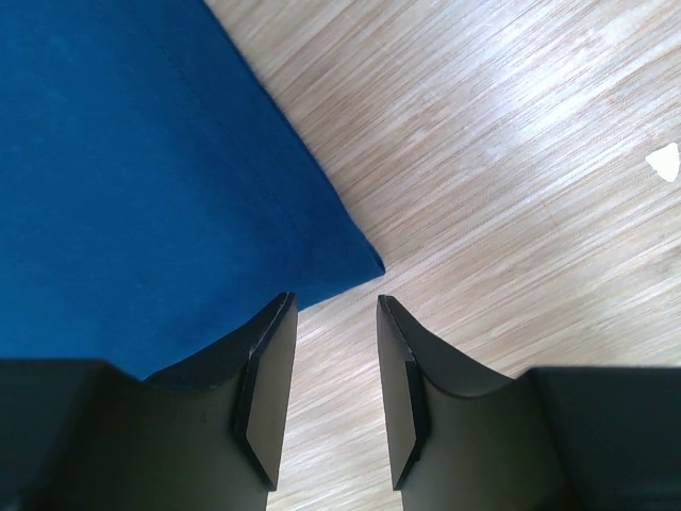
The surface at x=138, y=493 has a depth from the camera of 0.044 metres.
The surface at x=355, y=341 lies at a distance from the surface at x=168, y=307 of about 0.084 metres.
The surface at x=168, y=307 lies at roughly 0.183 metres from the camera.
In camera coordinates, the surface at x=270, y=295 has a depth of 0.177 metres.
